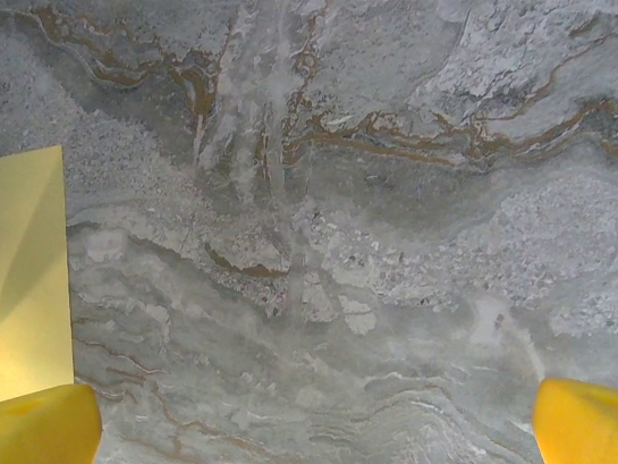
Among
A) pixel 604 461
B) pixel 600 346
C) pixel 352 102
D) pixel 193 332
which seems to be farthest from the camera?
pixel 193 332

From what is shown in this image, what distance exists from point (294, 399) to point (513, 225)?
10.7 cm

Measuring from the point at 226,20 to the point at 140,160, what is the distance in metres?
0.07

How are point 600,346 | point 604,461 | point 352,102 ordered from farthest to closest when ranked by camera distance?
1. point 352,102
2. point 600,346
3. point 604,461

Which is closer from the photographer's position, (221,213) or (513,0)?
(513,0)

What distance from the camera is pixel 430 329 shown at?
16.1 centimetres

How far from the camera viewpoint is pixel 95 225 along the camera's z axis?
0.21 m

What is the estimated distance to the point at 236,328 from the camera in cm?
18.7

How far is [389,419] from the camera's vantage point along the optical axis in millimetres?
165

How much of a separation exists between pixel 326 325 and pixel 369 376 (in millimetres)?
25

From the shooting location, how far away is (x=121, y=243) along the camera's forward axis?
0.681ft

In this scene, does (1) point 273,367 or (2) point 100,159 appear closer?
(1) point 273,367

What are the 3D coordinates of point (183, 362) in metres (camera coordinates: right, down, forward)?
(-0.056, 0.058, 0.195)

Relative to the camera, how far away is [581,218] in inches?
5.74

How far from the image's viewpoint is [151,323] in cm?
20.1

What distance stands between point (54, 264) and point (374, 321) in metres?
0.16

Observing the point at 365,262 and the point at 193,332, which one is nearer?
the point at 365,262

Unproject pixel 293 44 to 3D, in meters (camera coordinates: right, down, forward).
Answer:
(-0.007, -0.077, 0.182)

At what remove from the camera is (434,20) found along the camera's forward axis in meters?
0.16

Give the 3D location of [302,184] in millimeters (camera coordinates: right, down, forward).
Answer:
(-3, -19, 179)

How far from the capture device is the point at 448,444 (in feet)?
0.52

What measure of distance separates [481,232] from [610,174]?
0.145ft

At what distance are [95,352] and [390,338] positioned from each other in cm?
14.1
